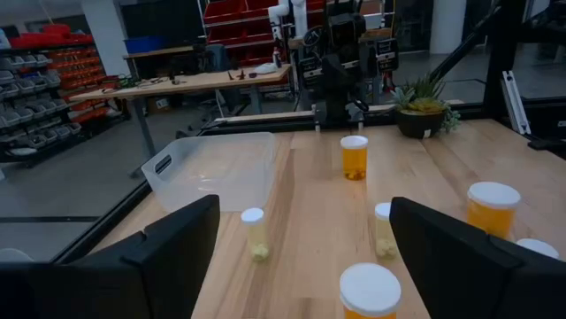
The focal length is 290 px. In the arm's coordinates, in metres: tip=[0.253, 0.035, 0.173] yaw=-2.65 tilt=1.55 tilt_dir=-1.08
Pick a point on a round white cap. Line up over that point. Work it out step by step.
Round white cap: at (355, 142)
Where the gripper would land: below the picture
Offset right in the picture ≈ 0.095 m
Offset up in the picture ≈ 0.355 m
Picture right, in the arm's axes = (cos(yaw), sin(yaw)) = (cos(-2.65), sin(-2.65)) = (-0.882, -0.472)
Picture up, in the arm's axes = (-sin(yaw), cos(yaw)) = (0.472, -0.882)
Move = offset right × picture right + offset up × picture up = 0.095 × (-0.882, -0.472) + 0.355 × (0.472, -0.882) = (0.084, -0.358) m
Goal = tip + move = (0.253, 0.035) + (0.084, -0.358) = (0.337, -0.323) m
Length of the move = √(0.084² + (-0.358)²) = 0.368 m
Lined up already (within 0.02 m)? 0.368 ≥ 0.02, so no
